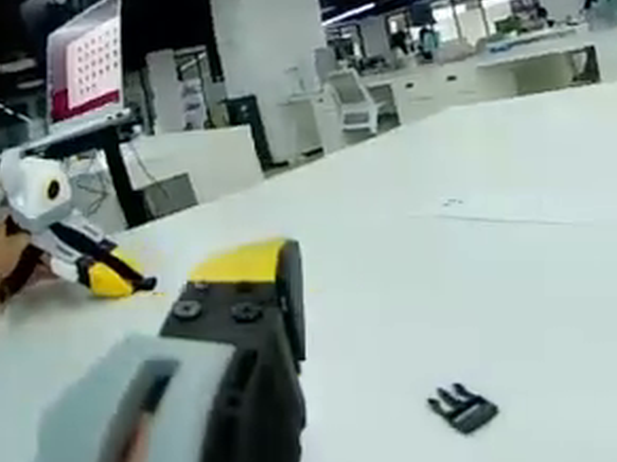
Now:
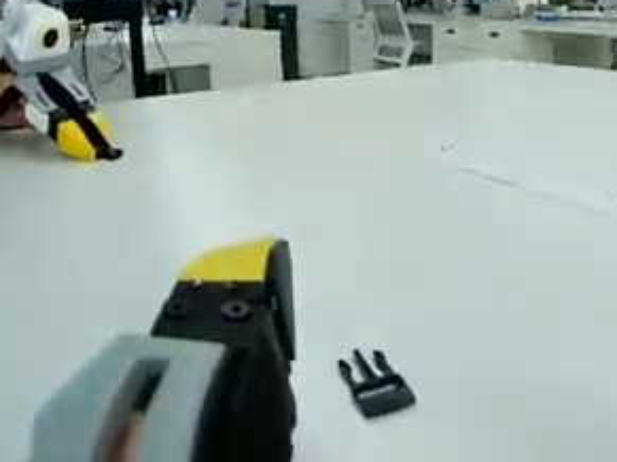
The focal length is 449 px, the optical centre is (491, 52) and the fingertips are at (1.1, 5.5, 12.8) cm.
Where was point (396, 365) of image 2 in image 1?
[474, 391]
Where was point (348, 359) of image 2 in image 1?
[436, 396]
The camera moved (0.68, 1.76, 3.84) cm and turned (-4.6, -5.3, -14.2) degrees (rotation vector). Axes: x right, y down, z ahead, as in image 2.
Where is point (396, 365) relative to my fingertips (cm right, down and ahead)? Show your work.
Same point in image 1: (474, 391)
Lens distortion: too large to triangulate
Depth ≈ 13.6 cm
Right of the camera ≈ -3.6 cm
Down from the camera ≈ 11.8 cm
Offset = (right, down, depth) - fingertips = (-3.6, 11.8, 13.6) - (1.1, 5.5, 12.8) = (-4.7, 6.3, 0.8) cm
Between the fingers? no
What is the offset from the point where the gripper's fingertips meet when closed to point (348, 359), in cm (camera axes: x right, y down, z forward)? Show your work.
Same point in image 1: (436, 396)
Lens distortion: too large to triangulate
Depth ≈ 13.6 cm
Right of the camera ≈ -5.5 cm
Down from the camera ≈ 11.8 cm
Offset = (right, down, depth) - fingertips = (-5.5, 11.8, 13.6) - (1.1, 5.5, 12.8) = (-6.6, 6.3, 0.8) cm
Between the fingers? no
